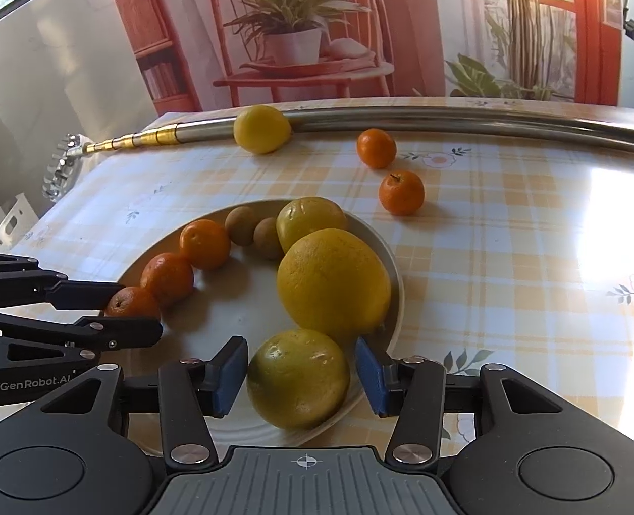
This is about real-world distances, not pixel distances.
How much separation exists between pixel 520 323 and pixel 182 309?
0.215 m

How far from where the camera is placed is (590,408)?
0.470 ft

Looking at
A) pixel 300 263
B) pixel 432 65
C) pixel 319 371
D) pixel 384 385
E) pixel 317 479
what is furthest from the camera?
pixel 432 65

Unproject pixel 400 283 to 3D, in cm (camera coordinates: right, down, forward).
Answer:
(4.4, 1.4, 19.9)

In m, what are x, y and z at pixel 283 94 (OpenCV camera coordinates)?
(-0.079, -0.400, 0.865)

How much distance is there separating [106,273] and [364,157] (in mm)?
259

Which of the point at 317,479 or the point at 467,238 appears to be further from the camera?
the point at 467,238

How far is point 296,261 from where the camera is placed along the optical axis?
0.190 m

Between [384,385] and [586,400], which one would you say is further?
[586,400]

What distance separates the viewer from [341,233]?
197 millimetres

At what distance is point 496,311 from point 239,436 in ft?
0.513

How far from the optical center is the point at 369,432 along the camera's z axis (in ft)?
0.533

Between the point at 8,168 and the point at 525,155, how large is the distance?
1.597 m

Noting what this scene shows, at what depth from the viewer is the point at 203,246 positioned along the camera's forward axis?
0.250 meters

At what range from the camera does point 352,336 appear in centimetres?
18.1

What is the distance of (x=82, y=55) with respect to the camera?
3.266ft

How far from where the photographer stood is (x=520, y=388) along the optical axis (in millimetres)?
77

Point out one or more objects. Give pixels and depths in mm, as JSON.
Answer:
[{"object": "yellow-green fruit", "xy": [299, 380], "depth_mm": 129}]
